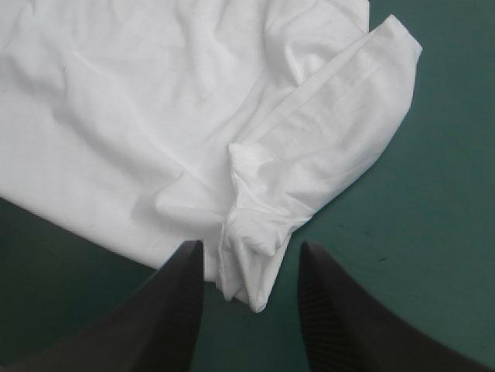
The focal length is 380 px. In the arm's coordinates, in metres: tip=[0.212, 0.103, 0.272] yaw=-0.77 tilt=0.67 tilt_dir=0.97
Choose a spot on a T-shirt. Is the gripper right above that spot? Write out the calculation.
T-shirt: pixel (155, 116)
Going straight down, the gripper lands at: (277, 280)
Offset right in the picture ≈ -0.114 m
Offset up in the picture ≈ 0.143 m
Picture right, in the arm's axes = (cos(yaw), sin(yaw)) = (cos(-0.77), sin(-0.77)) = (0.718, -0.696)
Picture up, in the arm's axes = (-sin(yaw), cos(yaw)) = (0.696, 0.718)
Move = offset right * picture right + offset up * picture up = -0.114 * (0.718, -0.696) + 0.143 * (0.696, 0.718) = (0.018, 0.182) m
New position = tip + move = (0.212, 0.103) + (0.018, 0.182) = (0.230, 0.285) m
Length of the move = sqrt(0.018^2 + 0.182^2) = 0.183 m
Lined up (within 0.02 m)? 0.183 >= 0.02, so no
